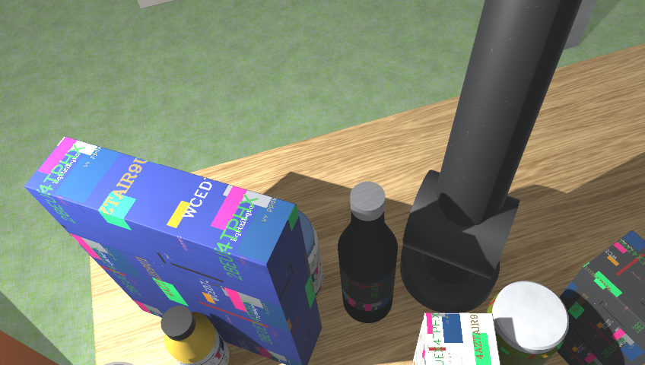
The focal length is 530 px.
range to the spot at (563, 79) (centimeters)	82.3
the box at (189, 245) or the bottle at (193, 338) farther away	bottle
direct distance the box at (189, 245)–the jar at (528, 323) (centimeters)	29.5
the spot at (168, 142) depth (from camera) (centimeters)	173.6
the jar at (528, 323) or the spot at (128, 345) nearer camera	jar at (528, 323)
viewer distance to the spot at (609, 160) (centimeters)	73.3
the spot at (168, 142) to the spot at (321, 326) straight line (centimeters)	126.0
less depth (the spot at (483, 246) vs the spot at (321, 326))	spot at (483, 246)
